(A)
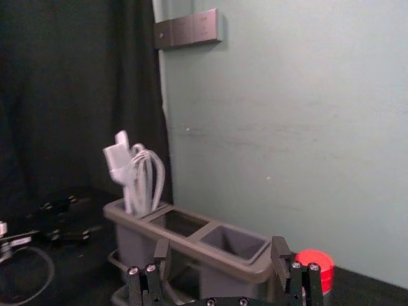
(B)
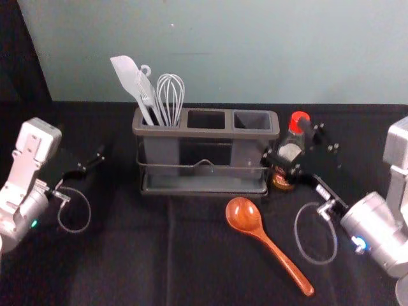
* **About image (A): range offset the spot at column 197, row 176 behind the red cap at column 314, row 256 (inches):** 29
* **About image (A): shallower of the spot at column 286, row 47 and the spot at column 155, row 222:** spot at column 155, row 222
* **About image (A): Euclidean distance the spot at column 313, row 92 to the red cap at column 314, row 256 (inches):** 22
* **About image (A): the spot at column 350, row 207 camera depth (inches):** 27
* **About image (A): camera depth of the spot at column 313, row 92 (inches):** 27
